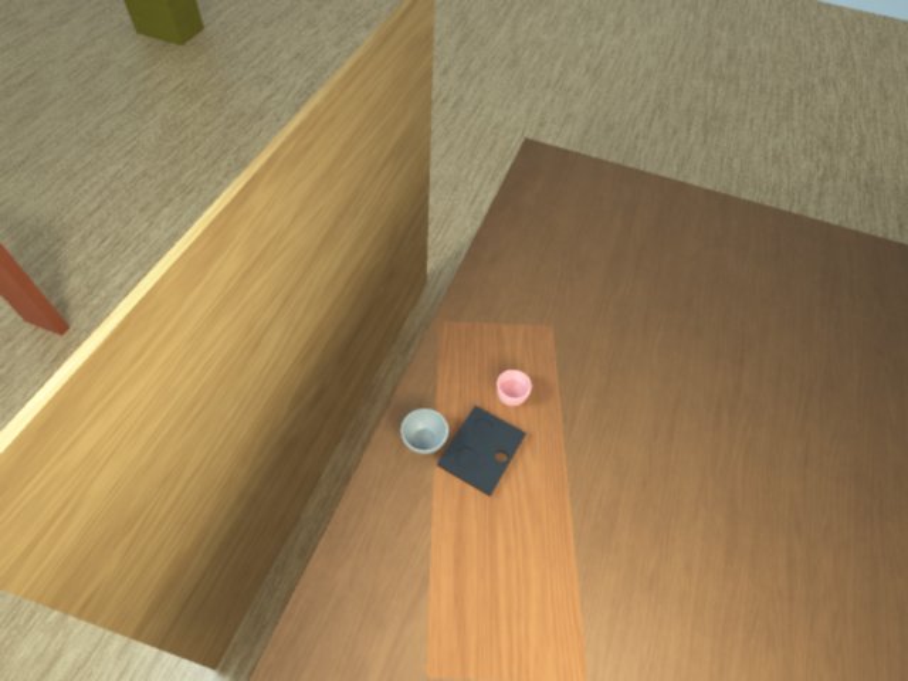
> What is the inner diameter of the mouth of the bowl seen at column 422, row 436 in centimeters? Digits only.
8.3
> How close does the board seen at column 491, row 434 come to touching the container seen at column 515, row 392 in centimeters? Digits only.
3.8
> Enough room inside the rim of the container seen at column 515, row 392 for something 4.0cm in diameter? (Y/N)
Y
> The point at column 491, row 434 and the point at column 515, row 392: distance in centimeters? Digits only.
11.3
